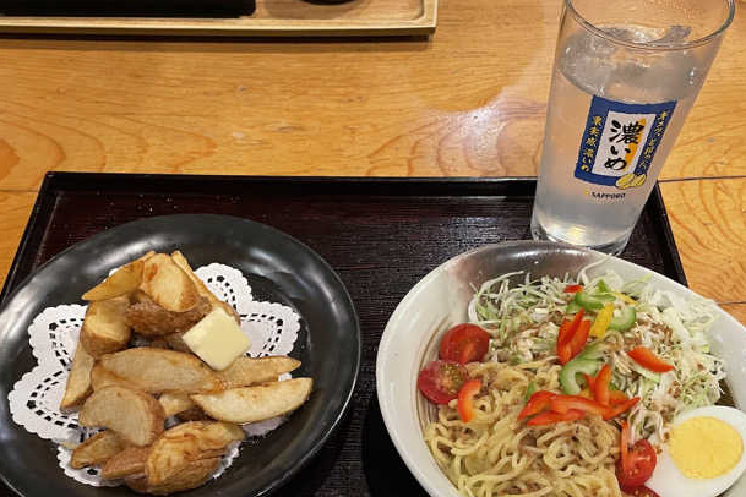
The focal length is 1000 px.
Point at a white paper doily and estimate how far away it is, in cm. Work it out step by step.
Position in the image: (65, 339)
Opposite edges: (9, 405), (295, 312)
Size in the image = √((295 − 9)² + (405 − 312)²) = 301 px
True size ≈ 17.1 cm
Distance from the camera = focal length × true size / size in the image = 1000 × 17.1 / 301 = 56.8 cm
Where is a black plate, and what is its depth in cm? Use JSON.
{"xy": [256, 457], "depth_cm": 51.7}
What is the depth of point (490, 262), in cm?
57.5
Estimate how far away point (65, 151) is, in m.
0.727
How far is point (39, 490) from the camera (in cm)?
49.8
